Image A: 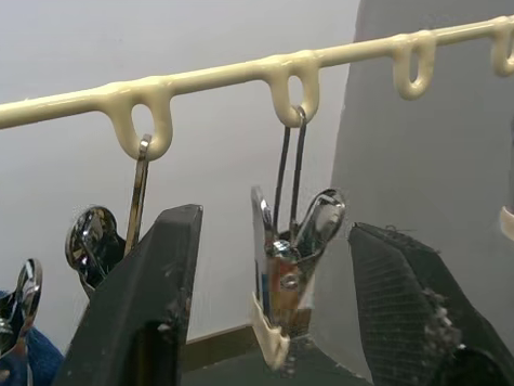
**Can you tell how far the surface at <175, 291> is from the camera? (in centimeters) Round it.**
Around 7 centimetres

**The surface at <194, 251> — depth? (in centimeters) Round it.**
Around 8 centimetres

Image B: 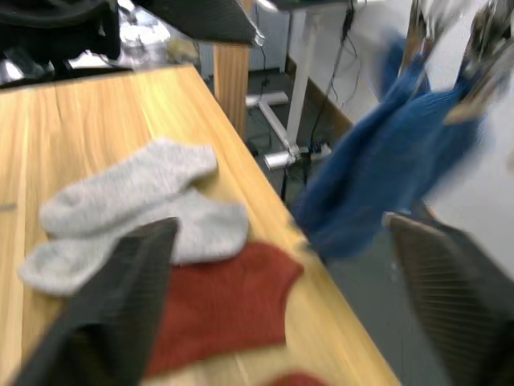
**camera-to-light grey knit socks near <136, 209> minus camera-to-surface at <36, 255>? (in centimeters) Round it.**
Around 4 centimetres

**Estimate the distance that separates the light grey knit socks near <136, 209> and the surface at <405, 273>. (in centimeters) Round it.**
Around 26 centimetres

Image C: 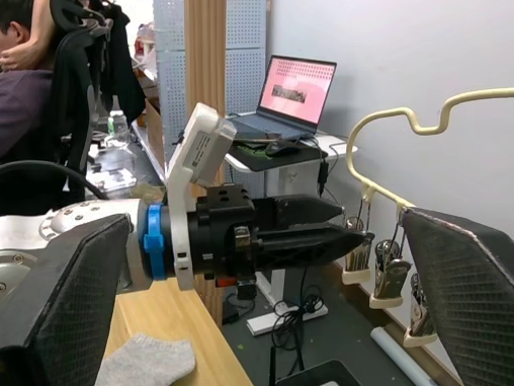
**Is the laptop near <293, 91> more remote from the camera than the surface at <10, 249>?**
Yes

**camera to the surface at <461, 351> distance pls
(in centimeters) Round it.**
Around 8 centimetres

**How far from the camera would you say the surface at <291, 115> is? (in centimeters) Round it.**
Around 148 centimetres

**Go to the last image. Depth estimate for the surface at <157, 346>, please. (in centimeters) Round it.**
Around 45 centimetres

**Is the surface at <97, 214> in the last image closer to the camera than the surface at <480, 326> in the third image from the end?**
No

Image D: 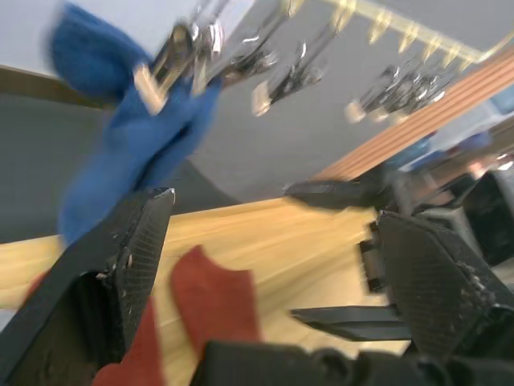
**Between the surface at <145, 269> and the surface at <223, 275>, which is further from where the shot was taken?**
The surface at <223, 275>

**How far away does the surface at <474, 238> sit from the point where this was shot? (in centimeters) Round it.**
Around 16 centimetres

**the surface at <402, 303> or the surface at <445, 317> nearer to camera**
The surface at <445, 317>

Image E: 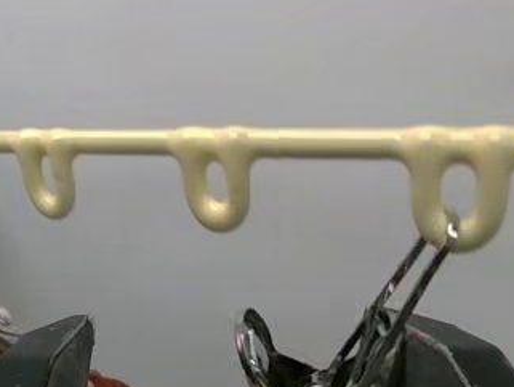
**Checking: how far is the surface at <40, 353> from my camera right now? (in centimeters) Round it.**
Around 8 centimetres

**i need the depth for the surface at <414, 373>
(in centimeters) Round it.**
Around 9 centimetres

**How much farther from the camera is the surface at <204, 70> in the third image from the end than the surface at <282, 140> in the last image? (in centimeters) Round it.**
36 centimetres

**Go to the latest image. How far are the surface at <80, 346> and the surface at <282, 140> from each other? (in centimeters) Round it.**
Around 4 centimetres

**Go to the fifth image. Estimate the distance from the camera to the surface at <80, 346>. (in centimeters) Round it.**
Around 10 centimetres

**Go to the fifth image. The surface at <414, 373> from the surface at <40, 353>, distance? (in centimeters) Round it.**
Around 5 centimetres

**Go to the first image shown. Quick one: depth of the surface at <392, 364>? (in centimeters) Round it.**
Around 8 centimetres

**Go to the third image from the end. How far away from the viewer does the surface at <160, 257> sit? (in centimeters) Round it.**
Around 24 centimetres

